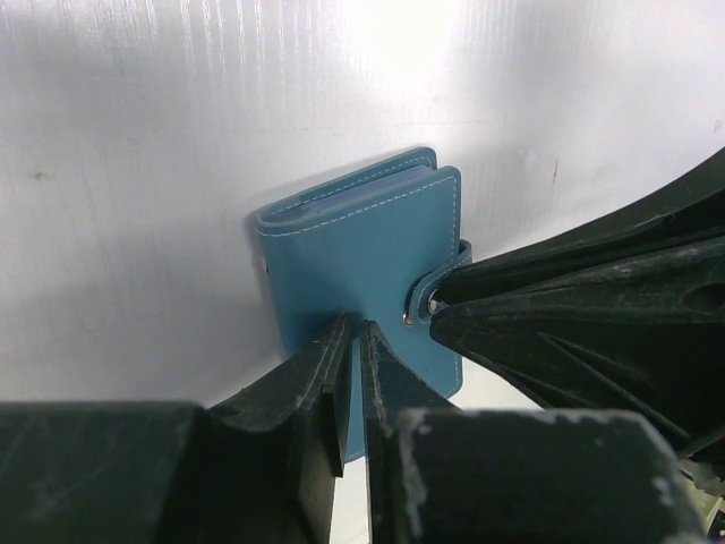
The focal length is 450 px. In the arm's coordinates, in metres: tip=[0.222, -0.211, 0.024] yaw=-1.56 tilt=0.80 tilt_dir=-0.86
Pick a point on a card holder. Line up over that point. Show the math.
Card holder: pixel (364, 244)
Going straight down, the gripper lands at: (319, 305)
Error right in the image ≈ 0.008 m
Error up in the image ≈ 0.026 m
Image right, in the arm's axes = (cos(yaw), sin(yaw)) = (cos(-1.56), sin(-1.56)) = (0.011, -1.000)
Image up, in the arm's axes = (-sin(yaw), cos(yaw)) = (1.000, 0.011)
Move = error right * image right + error up * image up = 0.008 * (0.011, -1.000) + 0.026 * (1.000, 0.011) = (0.026, -0.008) m
New position = tip + move = (0.222, -0.211) + (0.026, -0.008) = (0.248, -0.219) m
Length of the move = sqrt(0.026^2 + (-0.008)^2) = 0.027 m
Lined up before the move (within 0.02 m)? 0.027 >= 0.02, so no
